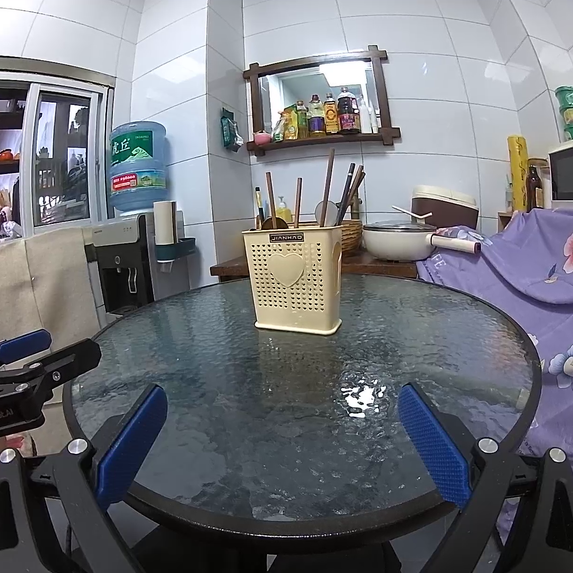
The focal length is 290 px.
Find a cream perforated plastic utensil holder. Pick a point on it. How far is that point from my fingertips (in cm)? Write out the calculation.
Where the fingertips would meet: at (282, 380), depth ≈ 12.9 cm
Cream perforated plastic utensil holder: at (295, 266), depth ≈ 40.7 cm
Forward = object depth - fingertip depth = 40.7 - 12.9 = 27.8 cm
Right of the fingertips ≈ 2.0 cm
Down from the fingertips ≈ -8.6 cm
Total distance = sqrt(forward^2 + right^2 + down^2) = sqrt(27.8^2 + 2.0^2 + (-8.6)^2) = 29.2 cm
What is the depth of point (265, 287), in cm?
44.2
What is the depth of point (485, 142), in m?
0.991
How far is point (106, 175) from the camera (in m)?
1.111
